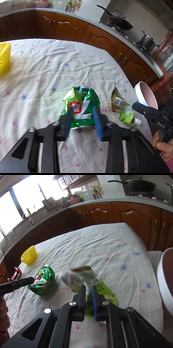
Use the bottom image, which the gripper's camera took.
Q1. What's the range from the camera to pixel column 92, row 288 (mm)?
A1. Estimated at 110 mm.

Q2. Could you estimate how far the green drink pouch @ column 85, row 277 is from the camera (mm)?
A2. Close to 139 mm.

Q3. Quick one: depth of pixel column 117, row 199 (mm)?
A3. That's 516 mm.

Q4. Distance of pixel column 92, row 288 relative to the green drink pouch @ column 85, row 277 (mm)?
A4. I'd say 33 mm.

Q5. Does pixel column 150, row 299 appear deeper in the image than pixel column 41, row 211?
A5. nope

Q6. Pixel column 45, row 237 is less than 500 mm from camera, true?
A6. nope

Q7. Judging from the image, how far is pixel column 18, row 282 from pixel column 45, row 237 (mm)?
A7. Somewhere around 1282 mm.

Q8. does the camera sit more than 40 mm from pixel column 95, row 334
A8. yep

